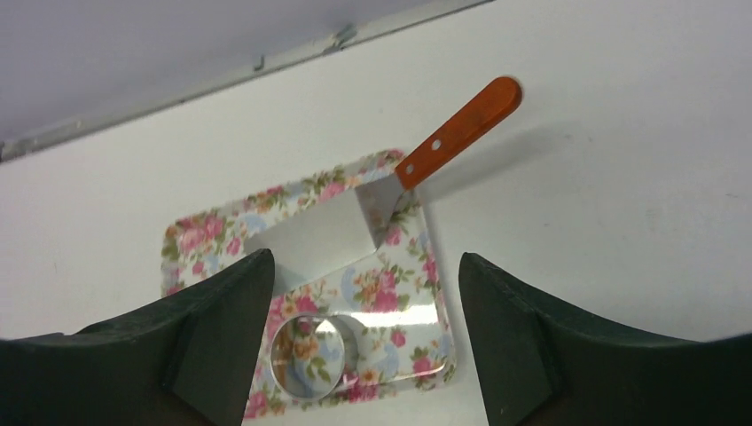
The vector from the flowered tray seen at (382, 290) to the wooden handle seen at (494, 102) has a length of 18 cm.
Judging from the image, the wooden handle seen at (494, 102) is about 11 cm long.
Of the scraper seen at (330, 235) and the wooden handle seen at (494, 102), the more remote from the camera is the scraper.
